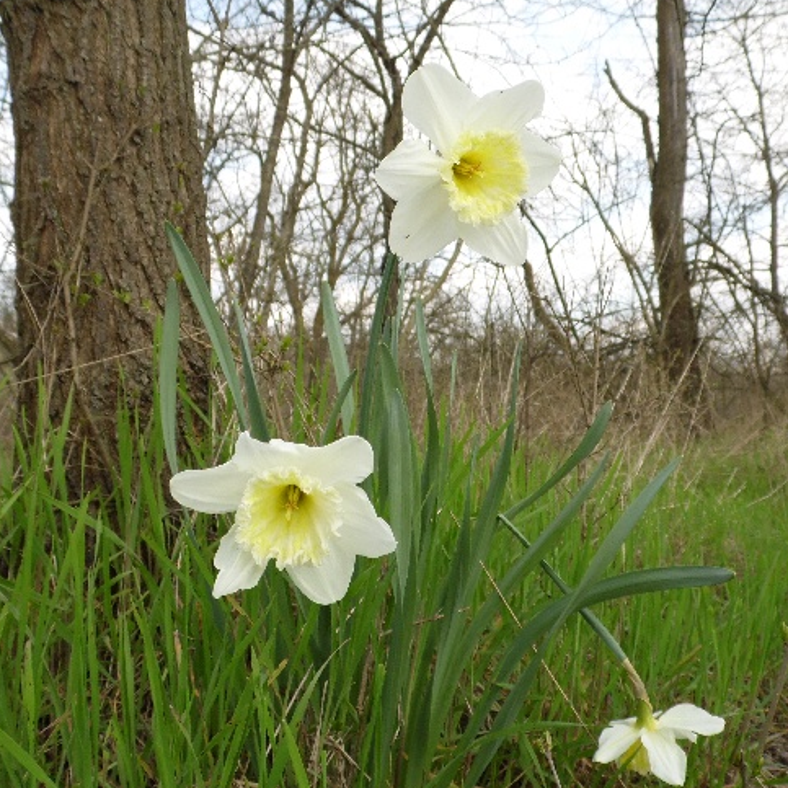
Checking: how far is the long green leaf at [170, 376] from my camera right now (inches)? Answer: 17 in
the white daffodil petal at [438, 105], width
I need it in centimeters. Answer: 3 cm
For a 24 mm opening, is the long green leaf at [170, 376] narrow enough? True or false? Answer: true
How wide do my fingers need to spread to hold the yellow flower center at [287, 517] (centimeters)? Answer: 4 cm
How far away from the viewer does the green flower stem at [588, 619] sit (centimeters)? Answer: 40 cm
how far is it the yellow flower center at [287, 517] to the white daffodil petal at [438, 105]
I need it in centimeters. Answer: 19 cm
